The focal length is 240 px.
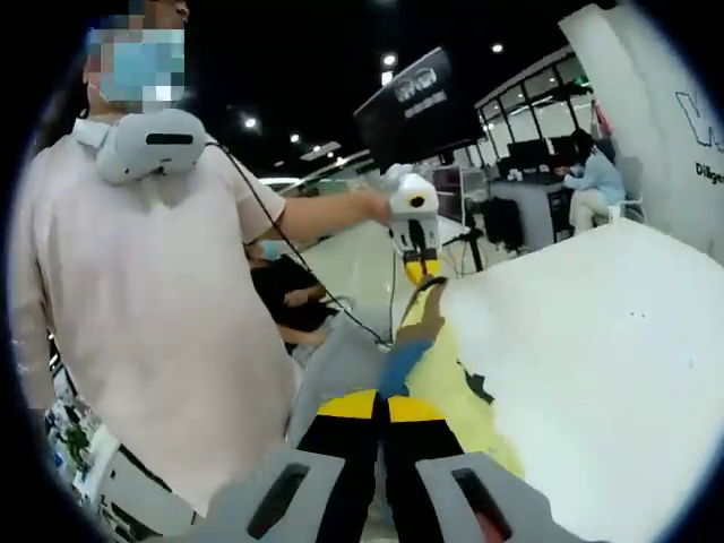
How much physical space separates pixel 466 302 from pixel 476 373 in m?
0.278

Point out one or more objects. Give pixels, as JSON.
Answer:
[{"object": "pale shirt", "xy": [147, 317]}, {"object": "table", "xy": [611, 362]}, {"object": "white headset", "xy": [147, 147]}]

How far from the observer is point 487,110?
4008 millimetres

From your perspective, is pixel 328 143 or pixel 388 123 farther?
pixel 328 143

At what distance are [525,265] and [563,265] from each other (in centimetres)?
14.2

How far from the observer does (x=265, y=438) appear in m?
0.255

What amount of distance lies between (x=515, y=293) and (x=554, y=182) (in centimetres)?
190.9

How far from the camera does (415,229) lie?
1.239ft

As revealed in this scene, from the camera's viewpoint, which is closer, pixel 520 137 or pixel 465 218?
pixel 465 218

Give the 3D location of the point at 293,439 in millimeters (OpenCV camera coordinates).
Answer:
(-114, 220, 270)

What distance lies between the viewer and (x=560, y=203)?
165.6 cm

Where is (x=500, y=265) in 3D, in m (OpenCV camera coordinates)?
(0.446, -0.063, 0.768)

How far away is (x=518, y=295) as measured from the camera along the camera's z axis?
22.85 inches

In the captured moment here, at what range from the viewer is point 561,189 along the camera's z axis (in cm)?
159.4

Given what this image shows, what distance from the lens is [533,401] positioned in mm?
311

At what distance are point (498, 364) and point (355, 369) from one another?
29.7 centimetres

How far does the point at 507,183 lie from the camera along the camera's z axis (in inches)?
88.01

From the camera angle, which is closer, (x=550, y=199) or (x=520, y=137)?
(x=550, y=199)
